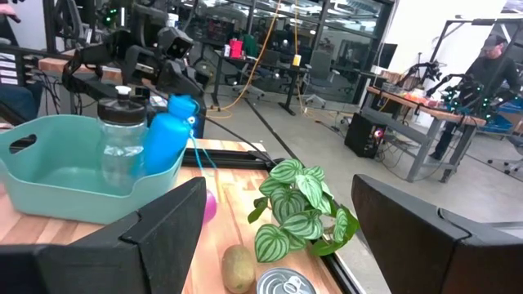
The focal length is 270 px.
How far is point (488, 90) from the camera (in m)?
2.791
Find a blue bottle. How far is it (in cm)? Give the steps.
Position in the image: (167, 135)
Endpoints: (149, 127), (186, 143)
Size in pixels = √((186 - 149)² + (143 - 127)²) = 40 px
Real size ≈ 7.0 cm
Depth = focal length · real size / size in pixels = 270 · 7.0 / 40 = 47.2 cm
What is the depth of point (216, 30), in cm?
431.8
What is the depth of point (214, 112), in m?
3.775
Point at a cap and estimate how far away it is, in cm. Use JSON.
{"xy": [494, 40], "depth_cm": 302.3}
